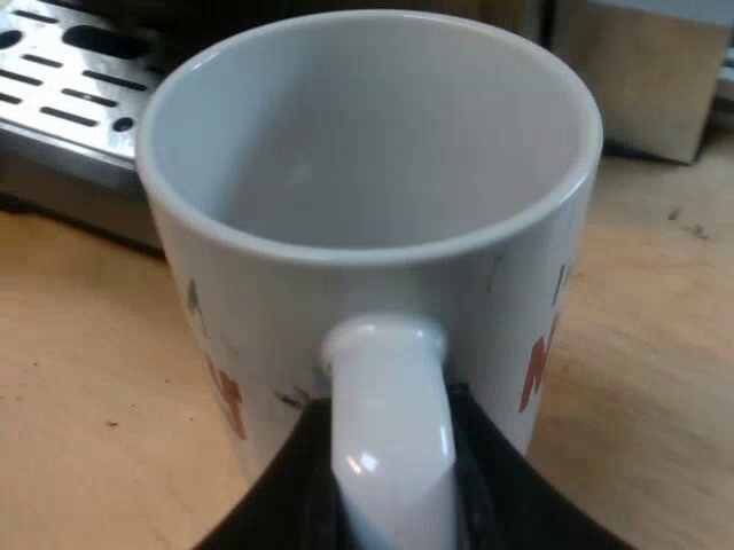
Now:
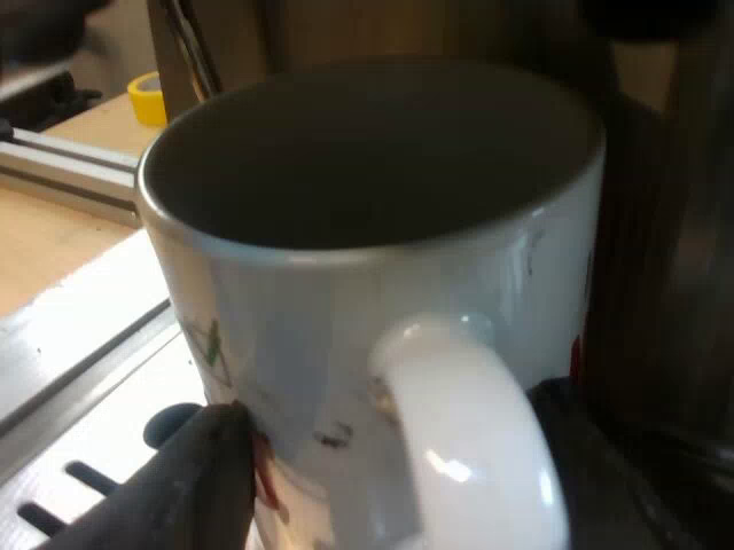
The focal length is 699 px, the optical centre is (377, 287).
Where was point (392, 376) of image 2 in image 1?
moved
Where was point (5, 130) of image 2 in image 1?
out of view
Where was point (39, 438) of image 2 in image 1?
out of view
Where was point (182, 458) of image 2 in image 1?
on the gripper
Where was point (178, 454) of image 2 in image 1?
on the gripper
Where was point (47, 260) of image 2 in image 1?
out of view
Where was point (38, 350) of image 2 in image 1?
out of view
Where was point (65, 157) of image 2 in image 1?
out of view
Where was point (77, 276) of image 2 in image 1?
out of view
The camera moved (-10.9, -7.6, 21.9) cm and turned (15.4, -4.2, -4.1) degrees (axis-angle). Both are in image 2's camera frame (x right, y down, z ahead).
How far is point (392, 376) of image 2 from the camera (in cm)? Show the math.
Same point in image 1: it moved, so can't triangulate
Depth ≈ 10.4 cm
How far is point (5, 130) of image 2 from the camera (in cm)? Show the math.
Same point in image 1: out of view, so can't triangulate
Depth ≈ 47.6 cm
